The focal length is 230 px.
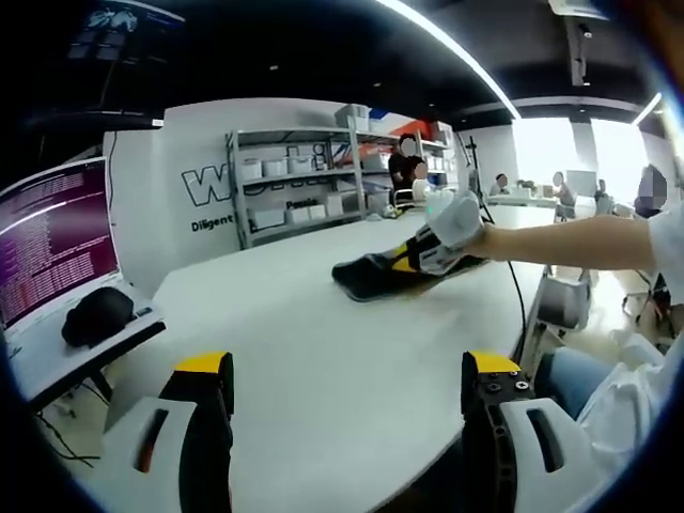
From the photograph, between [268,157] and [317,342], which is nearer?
[317,342]

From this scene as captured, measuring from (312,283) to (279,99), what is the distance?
128.17 inches

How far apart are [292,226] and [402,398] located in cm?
249.6

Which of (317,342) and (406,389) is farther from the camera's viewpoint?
(317,342)

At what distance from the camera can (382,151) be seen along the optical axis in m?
3.780

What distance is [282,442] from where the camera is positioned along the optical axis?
0.478ft

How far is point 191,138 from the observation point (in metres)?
2.031

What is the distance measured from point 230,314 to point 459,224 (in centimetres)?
44.4

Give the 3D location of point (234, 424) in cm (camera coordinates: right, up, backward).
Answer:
(-11.4, -17.2, -16.1)

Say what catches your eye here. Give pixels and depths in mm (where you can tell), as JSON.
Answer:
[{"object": "monitor", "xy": [48, 248]}, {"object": "white table", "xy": [321, 353], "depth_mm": 279}, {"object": "dark grey towel", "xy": [369, 276], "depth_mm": 430}]

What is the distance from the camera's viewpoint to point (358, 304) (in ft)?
1.325

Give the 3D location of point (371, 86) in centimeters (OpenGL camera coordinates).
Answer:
(40.5, 273.8, -287.9)

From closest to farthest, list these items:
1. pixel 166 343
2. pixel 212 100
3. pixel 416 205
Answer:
pixel 166 343
pixel 416 205
pixel 212 100

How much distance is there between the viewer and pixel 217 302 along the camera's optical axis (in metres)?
0.479

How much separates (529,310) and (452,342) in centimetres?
15.9

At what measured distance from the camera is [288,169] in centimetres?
250.7

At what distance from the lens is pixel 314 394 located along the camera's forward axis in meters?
0.208

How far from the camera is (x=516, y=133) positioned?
3940 mm
